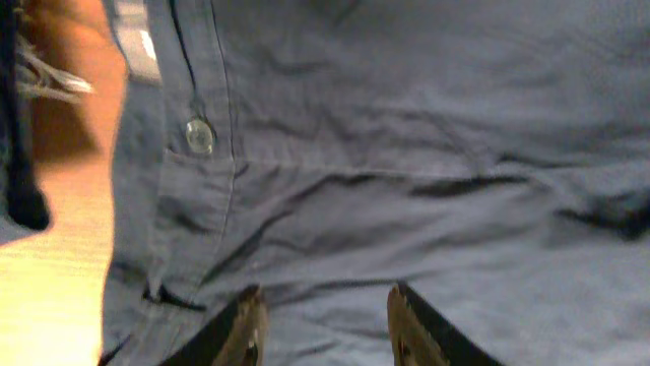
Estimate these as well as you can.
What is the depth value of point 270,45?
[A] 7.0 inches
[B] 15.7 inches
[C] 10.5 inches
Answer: A
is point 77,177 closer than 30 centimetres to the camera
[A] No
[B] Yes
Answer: B
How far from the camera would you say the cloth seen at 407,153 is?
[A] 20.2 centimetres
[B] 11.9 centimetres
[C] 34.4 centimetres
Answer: A
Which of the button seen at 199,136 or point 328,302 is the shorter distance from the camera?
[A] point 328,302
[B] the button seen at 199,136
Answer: B
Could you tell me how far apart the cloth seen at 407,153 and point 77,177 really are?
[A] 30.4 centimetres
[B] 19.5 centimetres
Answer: B
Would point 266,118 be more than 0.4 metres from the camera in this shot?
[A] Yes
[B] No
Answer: B
